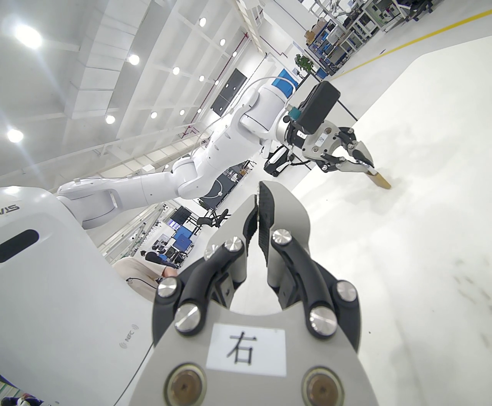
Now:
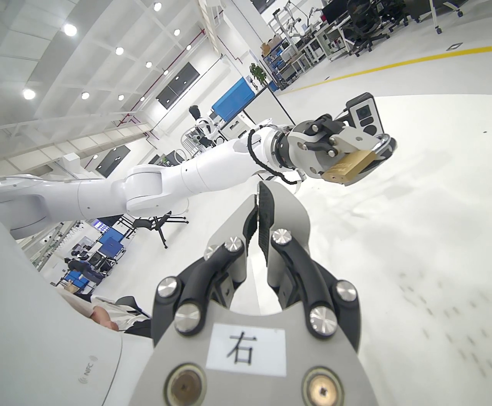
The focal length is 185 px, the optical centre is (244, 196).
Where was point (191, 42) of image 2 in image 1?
[236, 48]
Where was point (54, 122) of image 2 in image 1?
[131, 140]
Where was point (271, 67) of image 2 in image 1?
[318, 54]
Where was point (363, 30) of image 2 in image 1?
out of view
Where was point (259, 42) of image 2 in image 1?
[302, 31]
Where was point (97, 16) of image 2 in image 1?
[153, 44]
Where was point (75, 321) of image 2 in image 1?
[124, 293]
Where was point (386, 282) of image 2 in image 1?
[437, 273]
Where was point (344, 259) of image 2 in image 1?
[385, 246]
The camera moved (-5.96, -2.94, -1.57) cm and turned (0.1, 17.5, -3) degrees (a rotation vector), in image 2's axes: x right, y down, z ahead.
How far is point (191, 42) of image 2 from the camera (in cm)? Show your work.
Match in image 1: (236, 48)
Lens distortion: too large to triangulate
Depth by eye ≈ 568.9 cm
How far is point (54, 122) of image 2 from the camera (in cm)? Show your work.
Match in image 1: (131, 140)
Lens distortion: too large to triangulate
Depth by eye ≈ 374.6 cm
